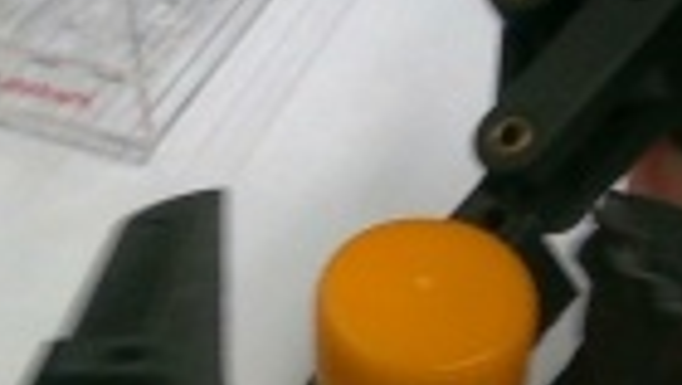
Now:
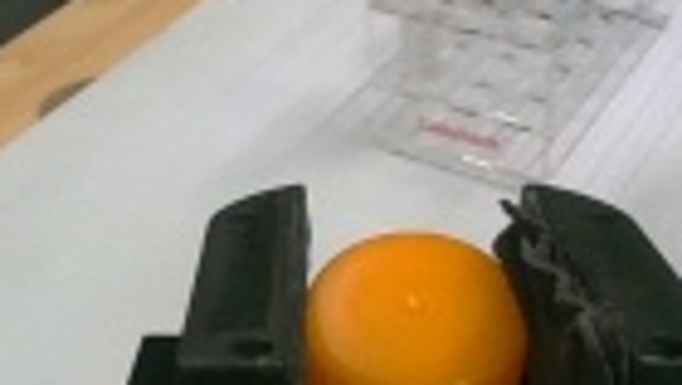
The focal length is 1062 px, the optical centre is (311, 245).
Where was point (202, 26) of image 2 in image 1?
out of view
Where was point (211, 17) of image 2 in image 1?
out of view
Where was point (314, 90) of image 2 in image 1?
out of view
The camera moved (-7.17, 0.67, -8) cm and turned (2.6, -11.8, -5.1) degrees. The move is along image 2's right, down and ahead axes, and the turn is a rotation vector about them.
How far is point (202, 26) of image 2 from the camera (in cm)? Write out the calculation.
In image 1: out of view, so can't triangulate
Depth by eye ≈ 55.9 cm
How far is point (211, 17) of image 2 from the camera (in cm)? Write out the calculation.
In image 1: out of view, so can't triangulate
Depth by eye ≈ 56.7 cm
